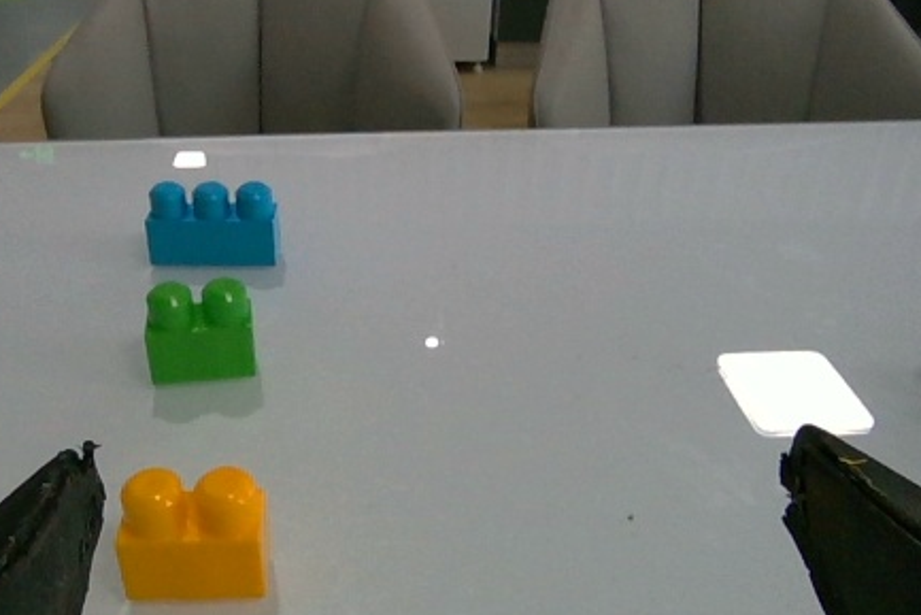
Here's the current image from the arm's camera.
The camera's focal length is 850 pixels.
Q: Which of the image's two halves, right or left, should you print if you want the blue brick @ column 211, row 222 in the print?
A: left
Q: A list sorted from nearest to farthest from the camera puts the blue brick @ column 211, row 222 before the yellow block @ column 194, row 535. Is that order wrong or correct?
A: wrong
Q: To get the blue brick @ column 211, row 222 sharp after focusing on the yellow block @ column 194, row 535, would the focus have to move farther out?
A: yes
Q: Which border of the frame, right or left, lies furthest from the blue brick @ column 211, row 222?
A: right
